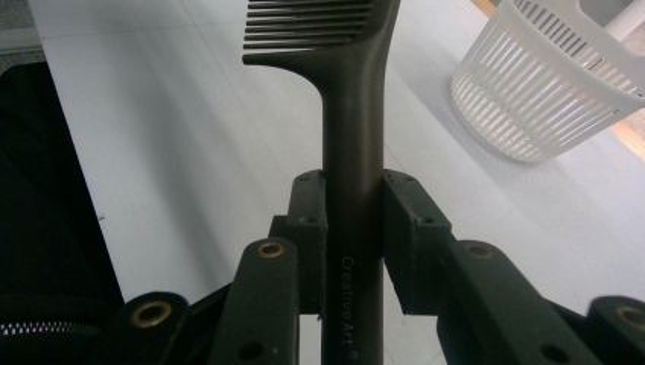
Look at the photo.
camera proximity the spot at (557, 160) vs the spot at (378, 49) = The spot at (378, 49).
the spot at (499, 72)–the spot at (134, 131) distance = 27.9 centimeters.
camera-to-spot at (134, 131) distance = 21.2 centimeters.
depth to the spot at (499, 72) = 27.1 centimeters.
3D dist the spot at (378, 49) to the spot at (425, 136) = 21.9 centimeters.
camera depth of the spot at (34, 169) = 23.6 centimeters.
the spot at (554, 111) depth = 25.3 centimeters.
